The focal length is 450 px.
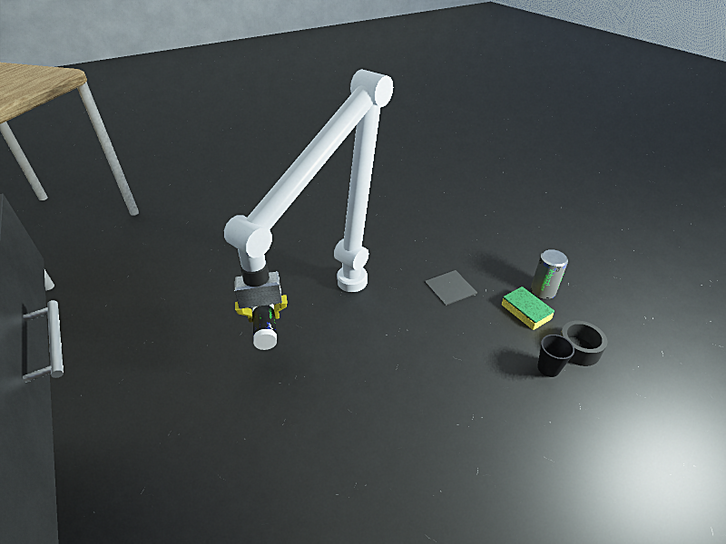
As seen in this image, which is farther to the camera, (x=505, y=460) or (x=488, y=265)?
(x=488, y=265)

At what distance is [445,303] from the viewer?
1.19 meters

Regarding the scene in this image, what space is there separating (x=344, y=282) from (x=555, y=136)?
1298 mm

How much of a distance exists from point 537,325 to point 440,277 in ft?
0.94

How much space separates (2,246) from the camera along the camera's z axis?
21.88 inches

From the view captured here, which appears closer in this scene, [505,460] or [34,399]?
[34,399]

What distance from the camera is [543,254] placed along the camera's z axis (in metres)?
1.15

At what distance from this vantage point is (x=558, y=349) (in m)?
1.02

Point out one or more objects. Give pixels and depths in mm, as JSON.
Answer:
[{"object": "bottle", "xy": [264, 327], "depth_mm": 963}, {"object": "can", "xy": [548, 274], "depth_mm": 1145}, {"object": "tile", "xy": [450, 287], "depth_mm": 1234}]

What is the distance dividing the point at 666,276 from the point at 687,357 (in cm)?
29.5

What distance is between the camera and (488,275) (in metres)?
1.28

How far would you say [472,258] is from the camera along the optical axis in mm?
1333

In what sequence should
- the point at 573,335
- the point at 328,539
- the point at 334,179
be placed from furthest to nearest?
the point at 334,179 > the point at 573,335 > the point at 328,539

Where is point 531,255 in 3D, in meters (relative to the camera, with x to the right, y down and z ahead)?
(0.500, -0.050, 1.342)

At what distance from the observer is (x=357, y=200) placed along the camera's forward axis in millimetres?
1087

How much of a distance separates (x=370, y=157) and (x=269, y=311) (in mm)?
418

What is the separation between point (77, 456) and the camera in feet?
2.92

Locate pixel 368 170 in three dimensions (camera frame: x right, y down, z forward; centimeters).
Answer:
(1.4, -23.6, 105.4)
